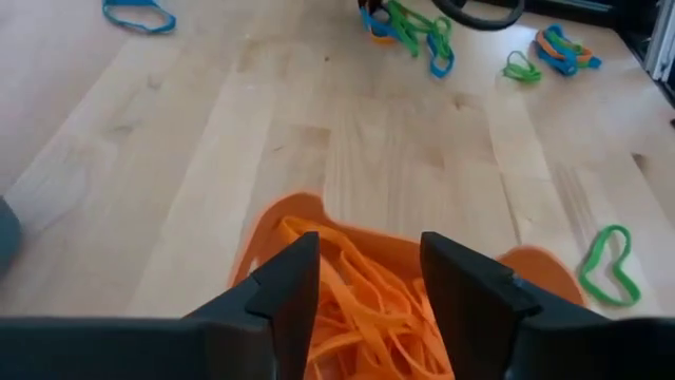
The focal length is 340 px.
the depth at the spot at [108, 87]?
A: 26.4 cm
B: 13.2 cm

A: 26.4 cm

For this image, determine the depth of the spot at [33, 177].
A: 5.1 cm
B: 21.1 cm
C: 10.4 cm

B: 21.1 cm

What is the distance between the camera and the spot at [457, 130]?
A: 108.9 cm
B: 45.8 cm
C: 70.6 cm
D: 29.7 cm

D: 29.7 cm

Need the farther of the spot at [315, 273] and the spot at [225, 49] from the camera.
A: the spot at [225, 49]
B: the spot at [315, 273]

A: the spot at [225, 49]

